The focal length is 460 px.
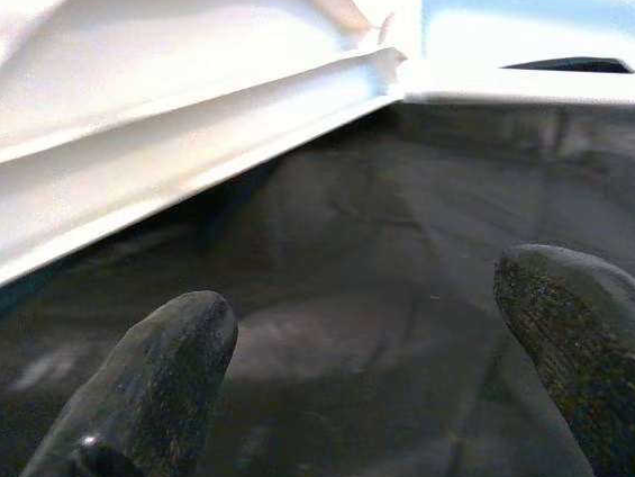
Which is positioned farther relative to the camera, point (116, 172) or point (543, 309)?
point (116, 172)

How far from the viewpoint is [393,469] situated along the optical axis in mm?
170

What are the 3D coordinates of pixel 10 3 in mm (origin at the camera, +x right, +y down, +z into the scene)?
(-111, -85, 166)

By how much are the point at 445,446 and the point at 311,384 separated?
6.0cm

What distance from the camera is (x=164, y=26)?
0.701 feet

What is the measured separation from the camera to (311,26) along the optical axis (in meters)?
0.30

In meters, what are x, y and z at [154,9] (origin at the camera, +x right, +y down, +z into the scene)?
(-0.074, -0.104, 0.207)

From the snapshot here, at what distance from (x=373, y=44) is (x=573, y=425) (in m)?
0.34

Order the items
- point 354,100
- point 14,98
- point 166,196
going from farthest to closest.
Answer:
point 354,100 > point 166,196 > point 14,98

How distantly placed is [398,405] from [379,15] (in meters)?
0.30

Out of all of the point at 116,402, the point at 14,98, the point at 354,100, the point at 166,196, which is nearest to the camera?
the point at 116,402

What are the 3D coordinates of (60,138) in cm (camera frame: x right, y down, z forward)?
(-10.8, -4.2, 19.1)

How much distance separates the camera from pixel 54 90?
18.5cm

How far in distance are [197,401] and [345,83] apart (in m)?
0.31

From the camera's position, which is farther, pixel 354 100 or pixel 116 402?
pixel 354 100

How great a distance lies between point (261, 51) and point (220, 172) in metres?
0.08

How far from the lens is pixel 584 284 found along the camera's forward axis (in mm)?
74

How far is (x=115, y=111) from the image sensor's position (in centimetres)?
20.8

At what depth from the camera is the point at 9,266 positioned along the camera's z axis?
0.643 ft

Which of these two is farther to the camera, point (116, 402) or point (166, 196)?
point (166, 196)

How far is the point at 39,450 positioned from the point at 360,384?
0.16m

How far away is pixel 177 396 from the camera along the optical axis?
7.1cm

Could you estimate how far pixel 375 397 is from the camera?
0.20 metres
